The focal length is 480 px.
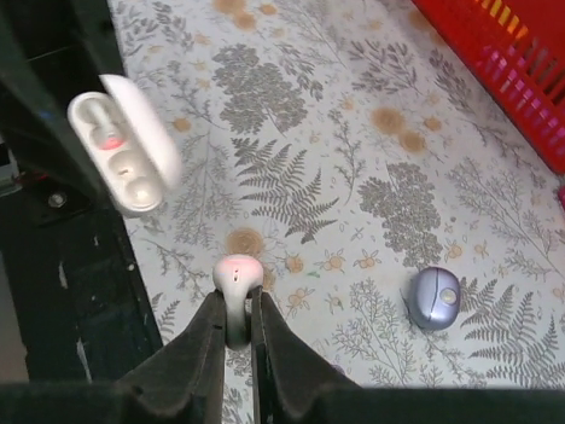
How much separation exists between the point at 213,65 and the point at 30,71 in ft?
1.361

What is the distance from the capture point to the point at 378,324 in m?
0.482

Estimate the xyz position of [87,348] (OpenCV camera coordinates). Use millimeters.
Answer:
(-194, 135, 450)

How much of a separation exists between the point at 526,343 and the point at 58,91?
0.475m

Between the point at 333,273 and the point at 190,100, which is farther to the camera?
the point at 190,100

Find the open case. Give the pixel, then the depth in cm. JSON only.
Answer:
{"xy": [124, 150], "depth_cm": 22.6}

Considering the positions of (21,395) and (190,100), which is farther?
(190,100)

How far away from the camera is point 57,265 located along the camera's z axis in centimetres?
48.5

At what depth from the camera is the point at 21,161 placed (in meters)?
0.259

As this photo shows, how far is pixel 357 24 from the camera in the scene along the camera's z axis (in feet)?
2.175

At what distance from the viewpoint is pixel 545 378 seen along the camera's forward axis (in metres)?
0.469

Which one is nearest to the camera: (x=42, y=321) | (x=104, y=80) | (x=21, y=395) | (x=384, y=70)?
(x=21, y=395)

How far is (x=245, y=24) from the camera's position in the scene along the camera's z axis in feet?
2.141

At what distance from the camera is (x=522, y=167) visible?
1.892 ft

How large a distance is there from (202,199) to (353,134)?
19.8 centimetres

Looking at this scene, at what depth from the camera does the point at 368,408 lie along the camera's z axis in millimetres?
33

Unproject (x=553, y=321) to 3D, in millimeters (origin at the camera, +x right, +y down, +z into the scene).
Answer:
(275, 112, 495)

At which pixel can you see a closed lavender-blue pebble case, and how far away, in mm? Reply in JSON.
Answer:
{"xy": [436, 297], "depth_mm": 469}

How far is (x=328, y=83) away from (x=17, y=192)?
1.304 feet
